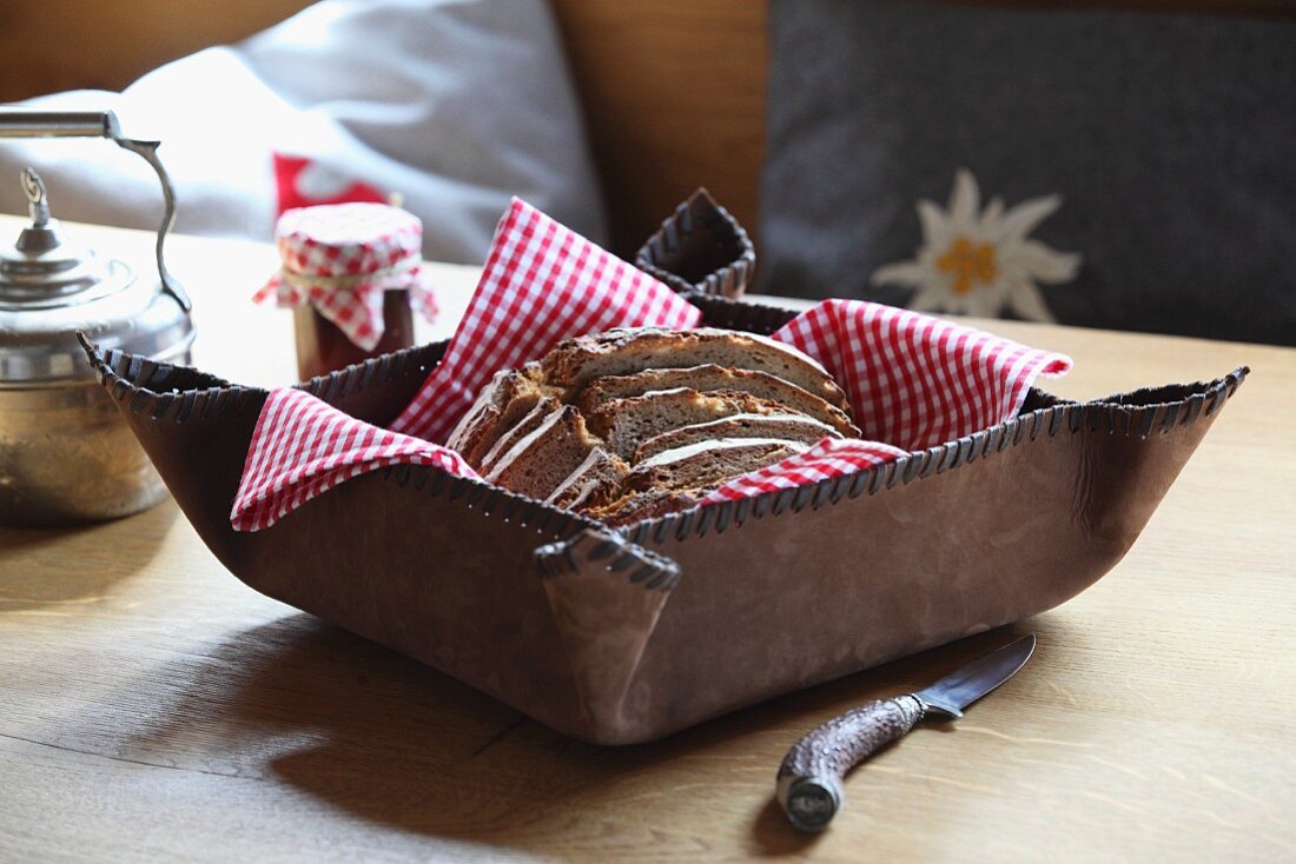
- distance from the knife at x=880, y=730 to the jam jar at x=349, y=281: 41.2 centimetres
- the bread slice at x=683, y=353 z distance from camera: 90.6 centimetres
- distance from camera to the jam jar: 109.5 centimetres
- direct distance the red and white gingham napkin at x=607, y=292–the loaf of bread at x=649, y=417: 12.5 centimetres
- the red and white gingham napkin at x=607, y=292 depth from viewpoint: 98.6 centimetres
